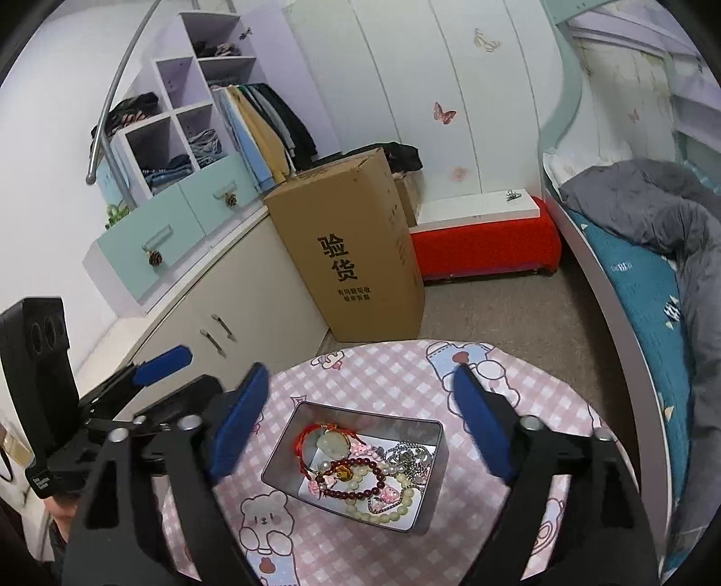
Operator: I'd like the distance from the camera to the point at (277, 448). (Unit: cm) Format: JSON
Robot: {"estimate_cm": 21.9}
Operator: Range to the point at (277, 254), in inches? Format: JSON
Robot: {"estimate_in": 43.5}
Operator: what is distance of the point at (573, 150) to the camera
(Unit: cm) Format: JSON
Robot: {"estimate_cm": 101.0}
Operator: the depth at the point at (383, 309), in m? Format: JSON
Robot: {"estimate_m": 1.214}
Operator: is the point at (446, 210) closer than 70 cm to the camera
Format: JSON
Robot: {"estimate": false}
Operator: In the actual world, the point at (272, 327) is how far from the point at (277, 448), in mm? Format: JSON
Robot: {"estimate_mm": 880}
